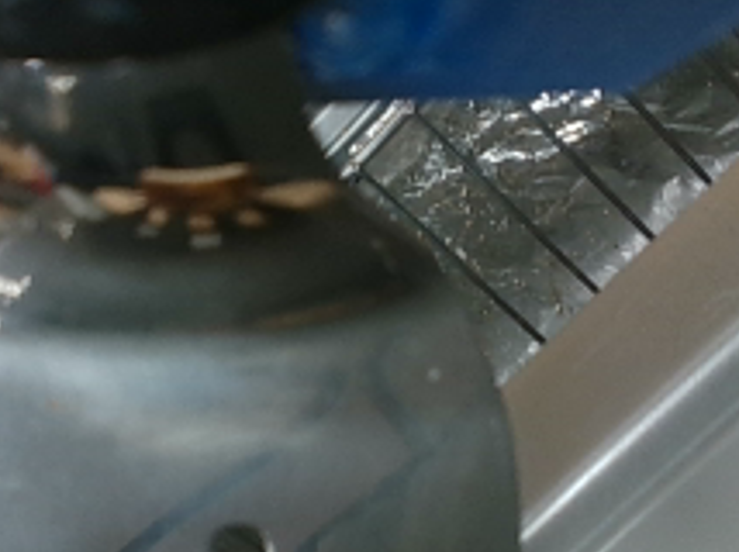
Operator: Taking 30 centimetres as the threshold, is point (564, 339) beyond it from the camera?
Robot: No
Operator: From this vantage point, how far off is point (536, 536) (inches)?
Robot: ~5.8 inches
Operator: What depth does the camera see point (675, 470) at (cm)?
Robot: ~14.6 centimetres
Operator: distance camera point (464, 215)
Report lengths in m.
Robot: ~0.316 metres
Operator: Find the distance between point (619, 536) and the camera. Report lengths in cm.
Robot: ~14.9 centimetres
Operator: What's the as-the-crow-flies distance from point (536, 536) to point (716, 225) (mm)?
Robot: ~51 millimetres
